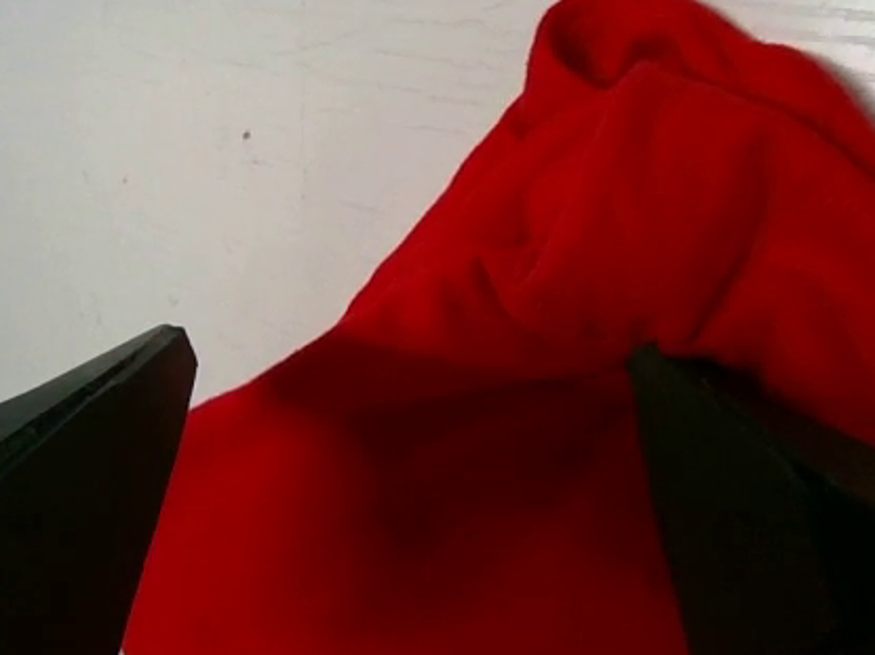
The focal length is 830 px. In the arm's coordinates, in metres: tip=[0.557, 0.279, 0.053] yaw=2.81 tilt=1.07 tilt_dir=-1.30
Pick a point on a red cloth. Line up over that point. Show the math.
Red cloth: at (407, 554)
Spot straight below the gripper: (416, 348)
Offset right in the image ≈ -0.002 m
Offset up in the image ≈ -0.040 m
Image right, in the arm's axes = (cos(yaw), sin(yaw)) = (cos(2.81), sin(2.81)) = (-0.946, 0.326)
Image up, in the arm's axes = (-sin(yaw), cos(yaw)) = (-0.326, -0.946)
Move = offset right · image right + offset up · image up = -0.002 · (-0.946, 0.326) + (-0.040) · (-0.326, -0.946) = (0.015, 0.037) m
Goal = tip + move = (0.557, 0.279) + (0.015, 0.037) = (0.572, 0.316) m
Length of the move = √(0.015² + 0.037²) = 0.040 m
Lined up before the move (within 0.02 m)? 0.040 ≥ 0.02, so no
